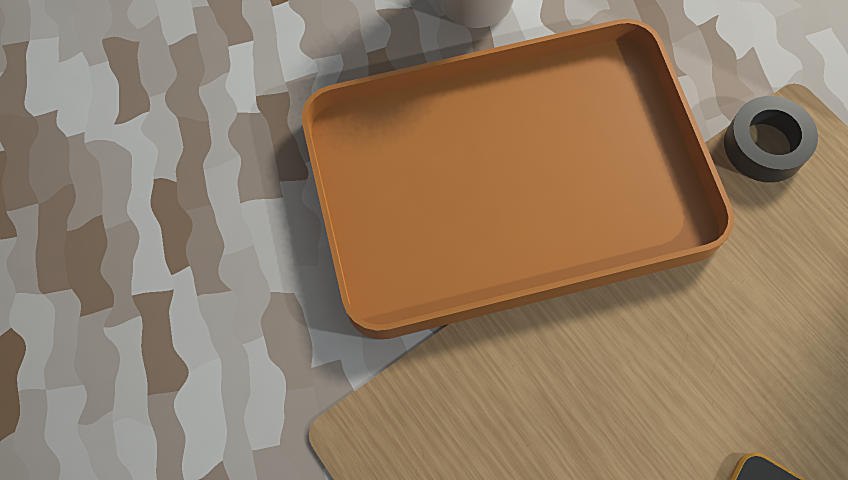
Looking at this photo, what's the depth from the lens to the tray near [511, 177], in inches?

~20.7 inches

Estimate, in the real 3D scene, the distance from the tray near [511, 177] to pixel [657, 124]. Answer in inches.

~4.0 inches

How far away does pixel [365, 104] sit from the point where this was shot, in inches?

~21.5 inches

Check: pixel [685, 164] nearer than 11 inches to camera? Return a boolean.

False

